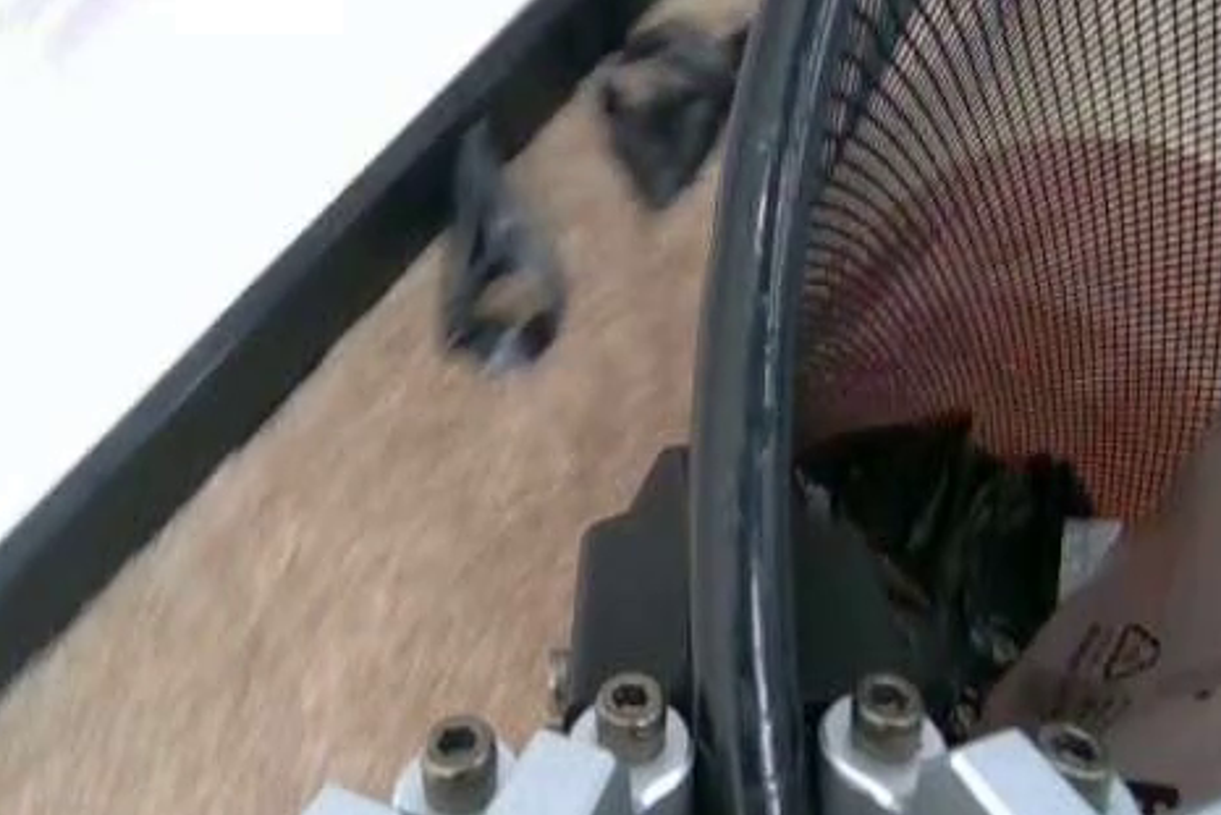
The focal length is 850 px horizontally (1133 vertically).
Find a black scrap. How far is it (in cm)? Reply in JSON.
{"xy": [493, 247], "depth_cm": 36.4}
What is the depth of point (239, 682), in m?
0.32
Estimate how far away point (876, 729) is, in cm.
8.8
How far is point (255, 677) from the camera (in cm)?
32.4
